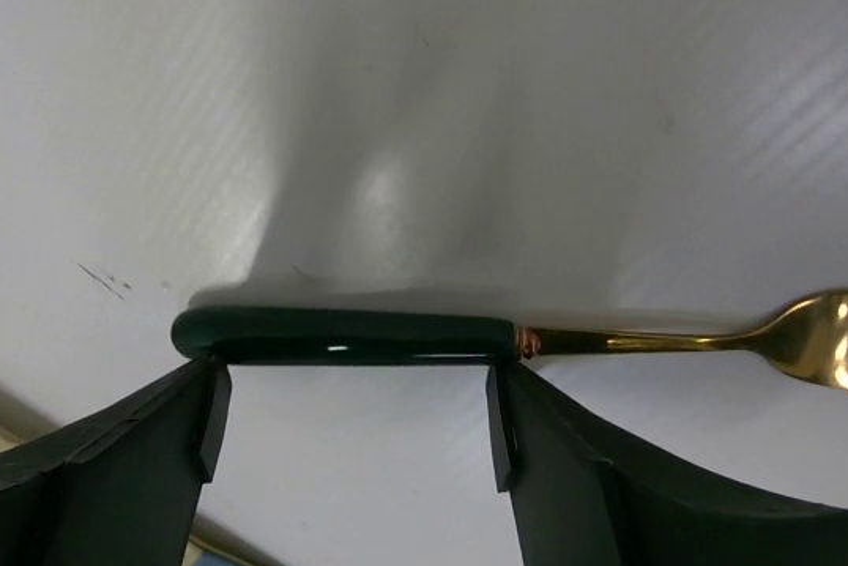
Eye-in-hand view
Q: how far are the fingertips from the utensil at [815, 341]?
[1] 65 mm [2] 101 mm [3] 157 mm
2

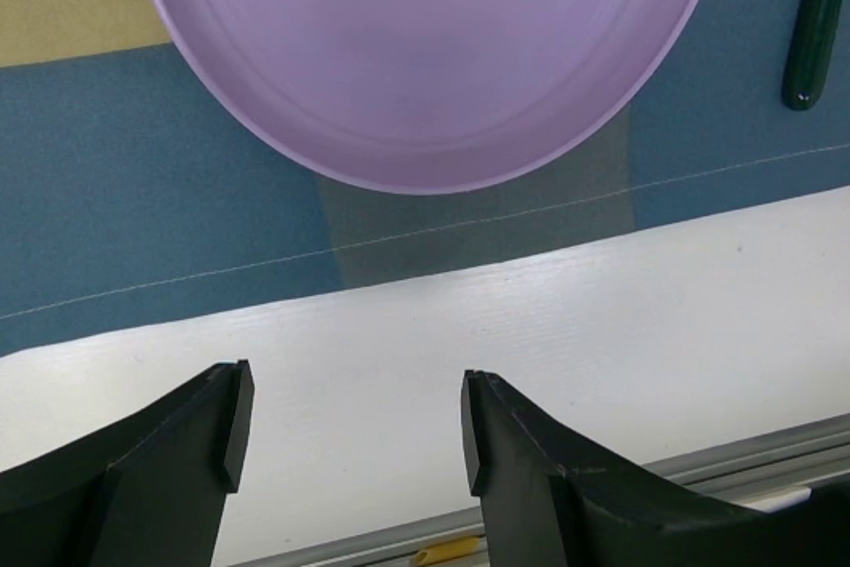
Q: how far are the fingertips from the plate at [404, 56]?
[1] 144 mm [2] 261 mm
1

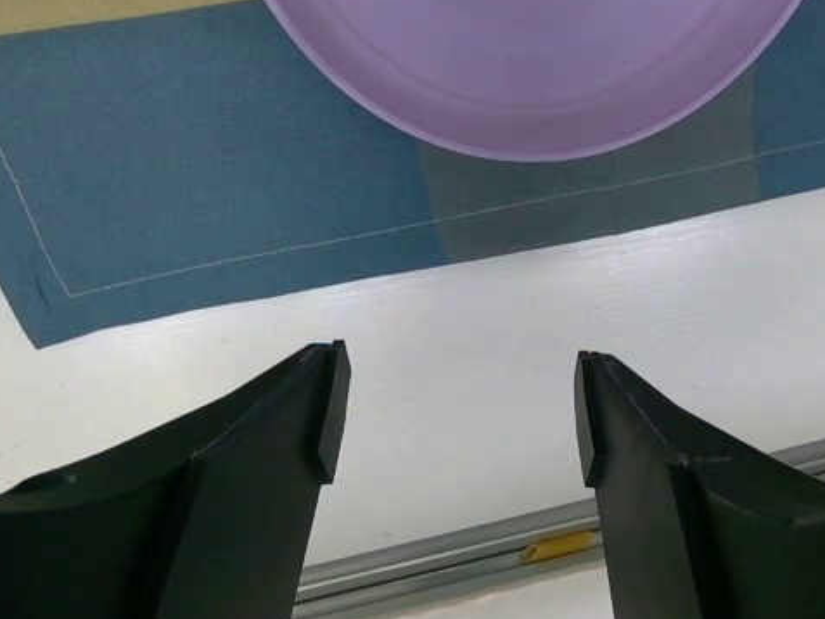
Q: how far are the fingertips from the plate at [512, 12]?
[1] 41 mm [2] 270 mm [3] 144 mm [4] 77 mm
3

